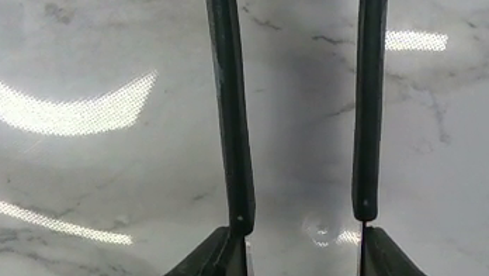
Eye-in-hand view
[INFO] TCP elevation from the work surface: 26 mm
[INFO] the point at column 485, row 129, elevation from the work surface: 0 mm
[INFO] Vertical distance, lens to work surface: 162 mm
